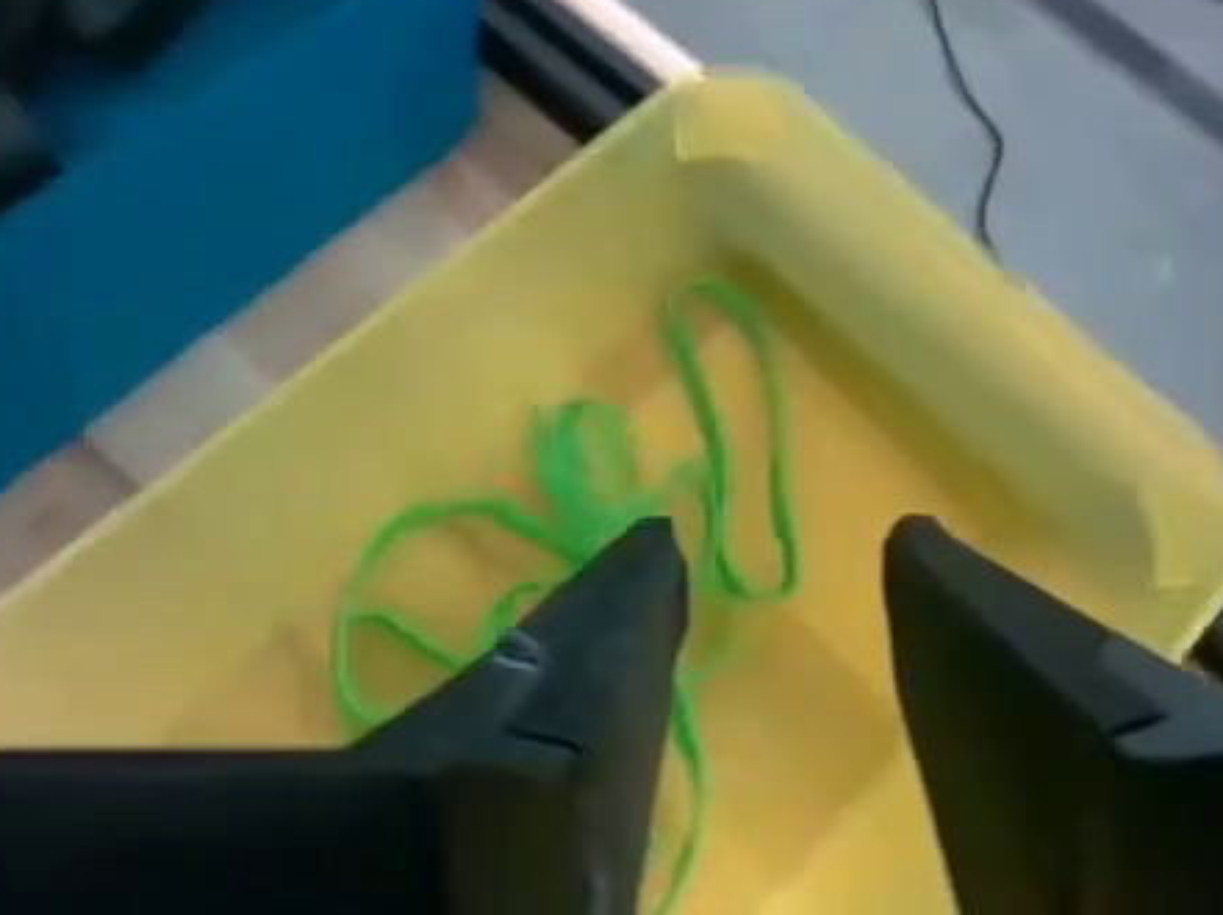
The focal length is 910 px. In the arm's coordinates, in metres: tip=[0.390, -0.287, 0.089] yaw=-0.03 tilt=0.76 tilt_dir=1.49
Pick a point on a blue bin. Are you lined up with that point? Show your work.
Blue bin: at (231, 151)
Spot straight below the gripper: (741, 657)
Error right in the image ~ -0.099 m
Error up in the image ~ 0.083 m
Image right, in the arm's axes = (cos(yaw), sin(yaw)) = (cos(-0.03), sin(-0.03)) = (1.000, -0.030)
Image up, in the arm's axes = (-sin(yaw), cos(yaw)) = (0.030, 1.000)
Move = error right * image right + error up * image up = -0.099 * (1.000, -0.030) + 0.083 * (0.030, 1.000) = (-0.097, 0.086) m
Target = tip + move = (0.390, -0.287) + (-0.097, 0.086) = (0.293, -0.201) m
Length of the move = sqrt((-0.097)**2 + 0.086**2) = 0.130 m
Lined up (within 0.02 m)? 0.130 >= 0.02, so no
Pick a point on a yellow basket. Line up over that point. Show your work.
Yellow basket: at (972, 420)
Spot straight below the gripper: (741, 657)
Error right in the image ~ 0.047 m
Error up in the image ~ 0.045 m
Image right, in the arm's axes = (cos(yaw), sin(yaw)) = (cos(-0.03), sin(-0.03)) = (1.000, -0.030)
Image up, in the arm's axes = (-sin(yaw), cos(yaw)) = (0.030, 1.000)
Move = error right * image right + error up * image up = 0.047 * (1.000, -0.030) + 0.045 * (0.030, 1.000) = (0.048, 0.044) m
Target = tip + move = (0.390, -0.287) + (0.048, 0.044) = (0.438, -0.243) m
Length of the move = sqrt(0.048**2 + 0.044**2) = 0.065 m
Already lined up (within 0.02 m)? 0.065 >= 0.02, so no
